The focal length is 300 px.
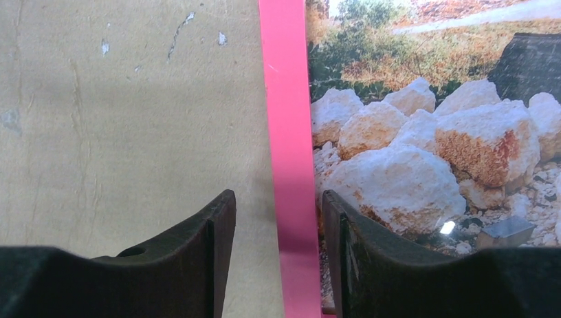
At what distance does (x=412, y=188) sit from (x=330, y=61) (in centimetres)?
7.4

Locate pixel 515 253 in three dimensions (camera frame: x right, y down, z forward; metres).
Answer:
(0.027, 0.011, 0.034)

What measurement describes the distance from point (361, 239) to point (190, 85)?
129mm

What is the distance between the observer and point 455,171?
143 mm

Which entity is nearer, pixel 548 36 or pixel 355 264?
pixel 355 264

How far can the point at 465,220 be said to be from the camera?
0.15 meters

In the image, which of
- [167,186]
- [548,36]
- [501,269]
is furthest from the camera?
[167,186]

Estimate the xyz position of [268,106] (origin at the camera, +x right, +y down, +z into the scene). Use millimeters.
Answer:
(-6, -25, 143)

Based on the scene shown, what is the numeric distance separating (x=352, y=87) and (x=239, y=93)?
0.06 meters

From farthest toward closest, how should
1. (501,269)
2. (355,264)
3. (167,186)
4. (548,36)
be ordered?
(167,186)
(548,36)
(355,264)
(501,269)

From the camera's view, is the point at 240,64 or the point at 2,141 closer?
the point at 240,64

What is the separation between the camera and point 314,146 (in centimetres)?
15.2

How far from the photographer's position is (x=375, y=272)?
6.5 cm

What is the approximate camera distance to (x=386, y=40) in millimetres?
139

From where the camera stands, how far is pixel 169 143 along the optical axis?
6.94 inches

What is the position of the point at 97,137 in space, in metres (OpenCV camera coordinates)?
(-0.113, -0.013, 0.184)

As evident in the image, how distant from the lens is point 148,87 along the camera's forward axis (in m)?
0.17

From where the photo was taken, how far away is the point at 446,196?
146mm

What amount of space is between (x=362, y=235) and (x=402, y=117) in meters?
0.08

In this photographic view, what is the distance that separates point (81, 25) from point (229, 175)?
122mm

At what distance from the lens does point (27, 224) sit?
0.676ft

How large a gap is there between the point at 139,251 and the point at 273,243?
110 millimetres

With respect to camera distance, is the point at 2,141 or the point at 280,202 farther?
the point at 2,141
